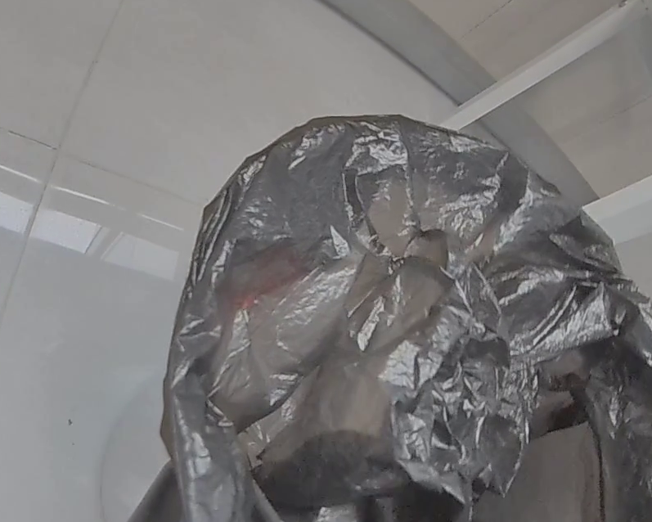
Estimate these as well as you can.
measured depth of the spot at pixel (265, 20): 523 mm
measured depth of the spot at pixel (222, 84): 429 mm
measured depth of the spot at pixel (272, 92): 481 mm
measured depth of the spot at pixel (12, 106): 264 mm
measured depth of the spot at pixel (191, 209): 358 mm
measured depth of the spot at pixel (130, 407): 272 mm
